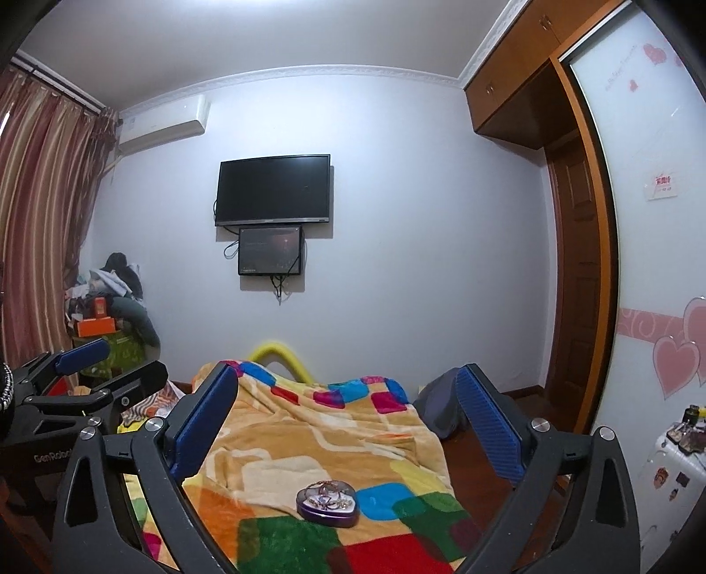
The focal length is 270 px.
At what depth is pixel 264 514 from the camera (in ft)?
1.042

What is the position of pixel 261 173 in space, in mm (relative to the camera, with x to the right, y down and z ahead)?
(-513, -740, 1530)

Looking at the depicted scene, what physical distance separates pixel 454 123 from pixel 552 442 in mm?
2166

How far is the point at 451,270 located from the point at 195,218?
1.746 metres

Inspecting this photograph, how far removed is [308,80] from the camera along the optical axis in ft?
5.161

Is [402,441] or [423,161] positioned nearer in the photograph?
[402,441]

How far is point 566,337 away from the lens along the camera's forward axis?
1.495 meters

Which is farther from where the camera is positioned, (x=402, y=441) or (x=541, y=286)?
(x=541, y=286)

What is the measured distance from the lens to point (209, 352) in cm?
165.7

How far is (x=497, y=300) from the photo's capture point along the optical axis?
1705mm

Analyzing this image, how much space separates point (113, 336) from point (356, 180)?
1.871 meters

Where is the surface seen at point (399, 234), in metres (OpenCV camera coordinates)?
(0.342, -0.359, 1.654)

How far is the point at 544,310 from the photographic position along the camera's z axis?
1.731 meters

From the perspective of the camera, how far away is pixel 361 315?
5.492 ft

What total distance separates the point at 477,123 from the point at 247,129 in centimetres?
166.1

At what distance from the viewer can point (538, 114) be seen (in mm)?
1149

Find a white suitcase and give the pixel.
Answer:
(670, 481)

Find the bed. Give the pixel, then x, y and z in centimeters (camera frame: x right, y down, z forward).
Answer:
(318,441), at (-5.8, 33.6, 54.6)
